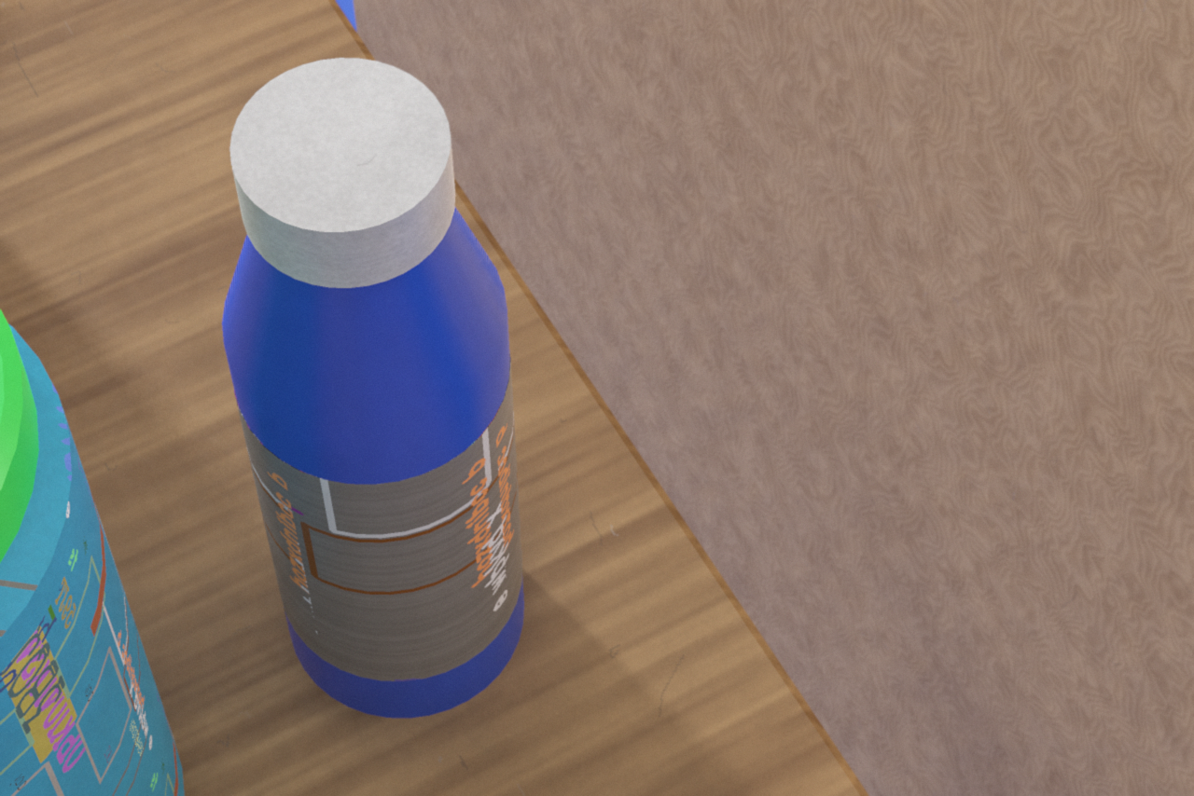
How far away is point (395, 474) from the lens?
1.257 feet

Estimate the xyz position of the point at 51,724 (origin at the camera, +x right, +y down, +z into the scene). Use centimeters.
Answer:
(-7.6, 4.6, 35.8)

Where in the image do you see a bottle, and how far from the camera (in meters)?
(374, 391), 0.367 meters

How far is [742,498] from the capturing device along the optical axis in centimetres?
123.8

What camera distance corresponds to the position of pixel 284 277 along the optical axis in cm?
35.8

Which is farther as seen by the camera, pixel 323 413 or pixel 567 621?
pixel 567 621

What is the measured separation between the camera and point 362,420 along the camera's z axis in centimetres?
37.1

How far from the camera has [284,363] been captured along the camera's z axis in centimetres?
36.8

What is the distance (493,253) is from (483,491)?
4.47 inches

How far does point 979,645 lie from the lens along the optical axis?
1038mm

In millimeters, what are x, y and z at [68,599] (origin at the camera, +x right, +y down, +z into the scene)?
(-72, 27, 349)

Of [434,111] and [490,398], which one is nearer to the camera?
[434,111]

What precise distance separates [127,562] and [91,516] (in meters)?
0.111

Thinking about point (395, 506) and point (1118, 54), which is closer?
point (395, 506)

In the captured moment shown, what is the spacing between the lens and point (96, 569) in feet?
1.188

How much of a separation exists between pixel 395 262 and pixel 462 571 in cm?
8.1

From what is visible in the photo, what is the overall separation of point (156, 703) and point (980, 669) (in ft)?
2.223

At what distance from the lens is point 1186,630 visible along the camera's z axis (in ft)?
2.823
